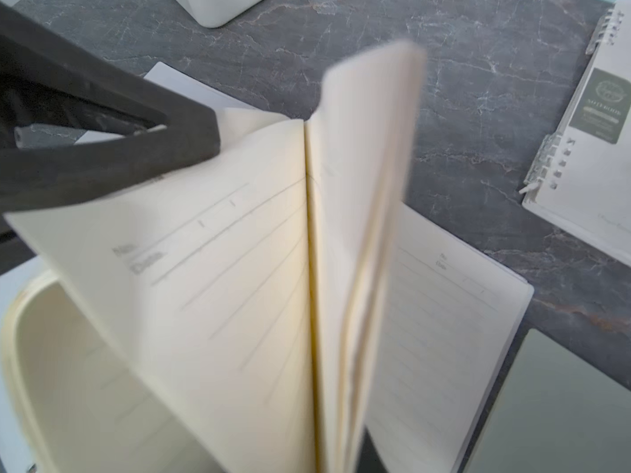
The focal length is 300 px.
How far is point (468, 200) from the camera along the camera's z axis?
0.223m

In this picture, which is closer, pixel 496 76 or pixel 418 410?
pixel 418 410

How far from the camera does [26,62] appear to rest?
0.244ft

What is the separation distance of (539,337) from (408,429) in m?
0.095

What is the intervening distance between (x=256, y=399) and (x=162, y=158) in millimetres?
65

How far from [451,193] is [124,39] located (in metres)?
0.360

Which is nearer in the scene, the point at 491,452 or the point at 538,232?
the point at 491,452

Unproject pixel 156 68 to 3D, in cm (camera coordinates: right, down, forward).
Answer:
(-15.9, -15.7, 28.6)

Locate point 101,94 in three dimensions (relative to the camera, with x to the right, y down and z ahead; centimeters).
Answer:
(-6.1, -3.8, 8.2)

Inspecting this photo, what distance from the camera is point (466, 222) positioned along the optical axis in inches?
8.55

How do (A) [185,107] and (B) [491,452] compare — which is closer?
(A) [185,107]

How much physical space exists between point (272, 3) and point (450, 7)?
0.604 ft

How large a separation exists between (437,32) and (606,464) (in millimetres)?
319

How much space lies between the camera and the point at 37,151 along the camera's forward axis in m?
0.064

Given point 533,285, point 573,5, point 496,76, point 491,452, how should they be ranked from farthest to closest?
point 573,5, point 496,76, point 533,285, point 491,452

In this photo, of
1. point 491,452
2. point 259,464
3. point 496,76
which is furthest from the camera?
point 496,76

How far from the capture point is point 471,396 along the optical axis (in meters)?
0.181

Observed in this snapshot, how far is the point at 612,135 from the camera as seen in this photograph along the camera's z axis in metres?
0.221

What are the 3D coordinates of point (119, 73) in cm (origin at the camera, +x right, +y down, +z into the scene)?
(-5.8, -4.5, 8.4)

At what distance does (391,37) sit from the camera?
11.16 inches

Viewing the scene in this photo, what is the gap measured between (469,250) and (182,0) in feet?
1.155

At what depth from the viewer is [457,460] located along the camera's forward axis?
17.0cm

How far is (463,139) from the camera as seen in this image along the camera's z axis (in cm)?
24.0
